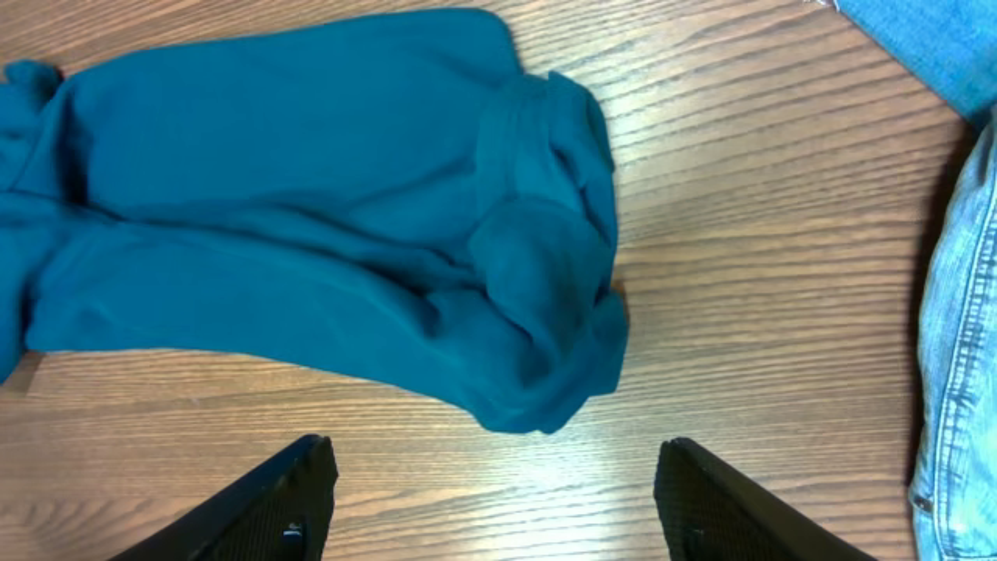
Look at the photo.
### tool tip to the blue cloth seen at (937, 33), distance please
About 324 millimeters straight-line.

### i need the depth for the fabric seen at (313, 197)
Depth: 348 millimeters.

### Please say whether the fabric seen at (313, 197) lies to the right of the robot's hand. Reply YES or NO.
NO

